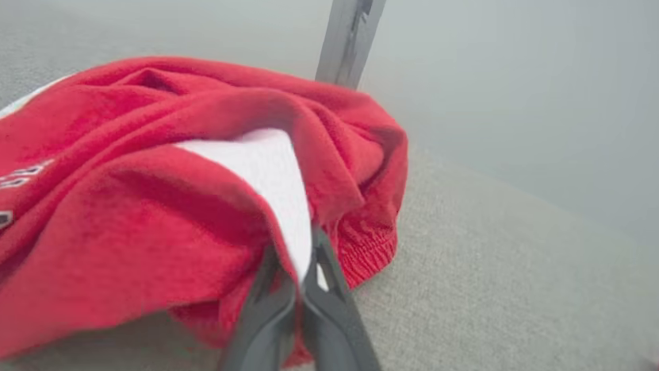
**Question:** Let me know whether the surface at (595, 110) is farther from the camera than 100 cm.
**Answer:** Nope

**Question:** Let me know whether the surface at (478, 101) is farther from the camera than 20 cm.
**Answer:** Yep

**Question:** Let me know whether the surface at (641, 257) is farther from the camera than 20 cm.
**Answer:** Yep

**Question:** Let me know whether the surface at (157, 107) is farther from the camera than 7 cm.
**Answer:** Yep

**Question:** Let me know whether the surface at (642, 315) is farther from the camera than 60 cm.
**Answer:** Nope

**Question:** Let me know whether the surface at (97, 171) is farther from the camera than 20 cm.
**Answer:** Nope

